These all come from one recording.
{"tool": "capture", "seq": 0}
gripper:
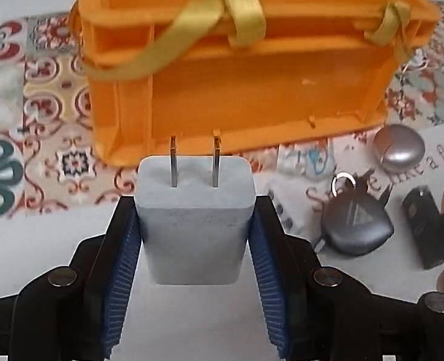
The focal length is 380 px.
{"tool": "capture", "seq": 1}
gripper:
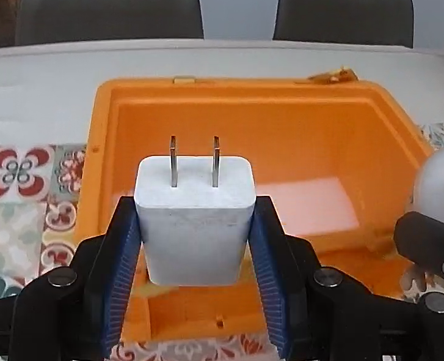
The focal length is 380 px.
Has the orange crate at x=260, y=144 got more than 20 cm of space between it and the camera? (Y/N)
Y

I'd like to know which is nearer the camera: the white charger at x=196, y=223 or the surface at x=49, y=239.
the white charger at x=196, y=223

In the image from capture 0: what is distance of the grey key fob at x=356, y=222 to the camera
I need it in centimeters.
approximately 27.8 cm

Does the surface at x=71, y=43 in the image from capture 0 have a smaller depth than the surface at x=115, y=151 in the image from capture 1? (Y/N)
N

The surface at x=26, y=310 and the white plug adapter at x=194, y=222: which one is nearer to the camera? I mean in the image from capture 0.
the surface at x=26, y=310

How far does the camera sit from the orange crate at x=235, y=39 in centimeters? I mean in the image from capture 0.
approximately 21.4 cm

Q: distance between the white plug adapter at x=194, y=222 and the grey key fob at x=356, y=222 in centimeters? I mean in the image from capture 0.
approximately 20.2 cm

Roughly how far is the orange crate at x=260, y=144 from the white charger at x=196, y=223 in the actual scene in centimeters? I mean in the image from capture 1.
approximately 28.8 cm

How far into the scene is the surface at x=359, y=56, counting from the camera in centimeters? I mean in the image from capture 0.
approximately 28.8 cm

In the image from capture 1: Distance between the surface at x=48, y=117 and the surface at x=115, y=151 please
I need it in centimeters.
approximately 28.0 cm

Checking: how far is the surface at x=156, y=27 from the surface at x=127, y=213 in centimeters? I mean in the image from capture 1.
approximately 66.3 cm

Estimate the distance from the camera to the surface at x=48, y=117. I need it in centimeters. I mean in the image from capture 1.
approximately 49.8 cm

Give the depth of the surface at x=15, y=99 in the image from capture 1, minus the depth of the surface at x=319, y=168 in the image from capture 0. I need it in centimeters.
20.6 cm

